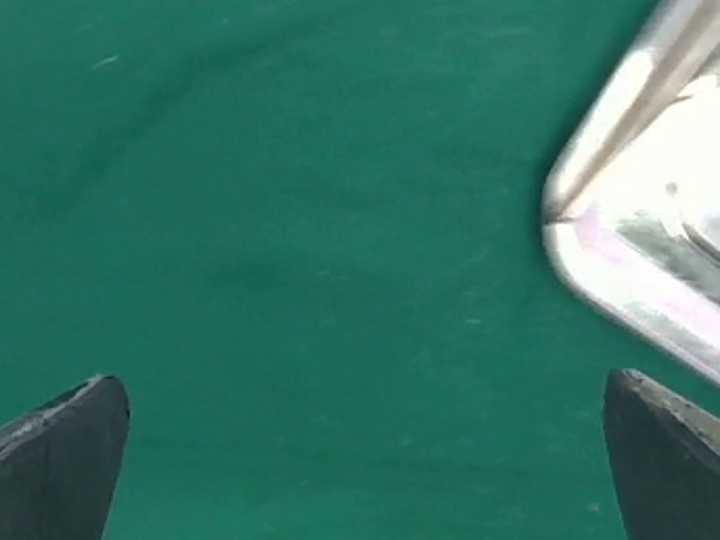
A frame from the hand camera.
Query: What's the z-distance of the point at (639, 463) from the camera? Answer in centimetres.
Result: around 12.5 centimetres
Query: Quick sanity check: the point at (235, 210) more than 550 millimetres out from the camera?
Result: no
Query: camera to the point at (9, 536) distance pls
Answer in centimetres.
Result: around 10.7 centimetres
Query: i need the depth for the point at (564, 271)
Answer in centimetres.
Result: around 26.4 centimetres
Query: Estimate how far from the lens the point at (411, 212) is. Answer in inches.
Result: around 10.1 inches
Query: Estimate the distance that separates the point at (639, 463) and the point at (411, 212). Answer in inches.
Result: around 5.6 inches
